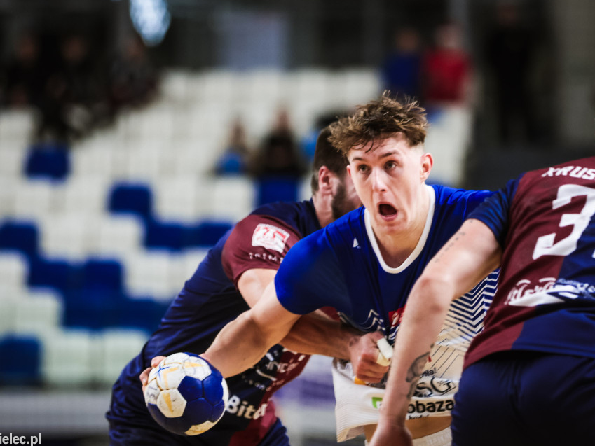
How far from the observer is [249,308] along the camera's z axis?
693cm

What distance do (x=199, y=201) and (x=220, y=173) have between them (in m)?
0.89

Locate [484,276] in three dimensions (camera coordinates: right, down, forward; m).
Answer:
(0.56, 0.16, 4.79)

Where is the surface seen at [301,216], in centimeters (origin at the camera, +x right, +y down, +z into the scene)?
(2, -3, 691)

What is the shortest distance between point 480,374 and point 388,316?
1375mm

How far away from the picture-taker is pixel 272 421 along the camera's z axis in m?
7.55

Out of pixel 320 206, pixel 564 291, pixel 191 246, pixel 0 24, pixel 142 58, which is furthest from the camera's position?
pixel 0 24

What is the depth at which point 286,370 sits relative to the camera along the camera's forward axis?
23.3ft

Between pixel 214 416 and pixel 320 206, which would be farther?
pixel 320 206

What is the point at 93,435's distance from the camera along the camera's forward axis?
47.8 ft

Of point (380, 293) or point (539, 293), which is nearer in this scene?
point (539, 293)

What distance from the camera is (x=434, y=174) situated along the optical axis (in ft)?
54.3

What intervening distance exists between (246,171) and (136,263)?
8.45ft

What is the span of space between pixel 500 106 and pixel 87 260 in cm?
684

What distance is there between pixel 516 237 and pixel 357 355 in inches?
47.5

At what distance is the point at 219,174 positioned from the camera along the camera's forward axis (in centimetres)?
1949

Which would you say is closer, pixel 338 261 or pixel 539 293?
pixel 539 293

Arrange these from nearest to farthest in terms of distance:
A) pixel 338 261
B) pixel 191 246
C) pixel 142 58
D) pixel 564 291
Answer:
pixel 564 291
pixel 338 261
pixel 191 246
pixel 142 58

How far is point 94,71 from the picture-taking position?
2299 centimetres

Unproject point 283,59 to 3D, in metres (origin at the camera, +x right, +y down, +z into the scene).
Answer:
(-0.23, -2.70, 26.37)

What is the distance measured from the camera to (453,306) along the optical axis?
19.1 ft

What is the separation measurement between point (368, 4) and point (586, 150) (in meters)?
8.03

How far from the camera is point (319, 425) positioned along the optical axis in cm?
1107
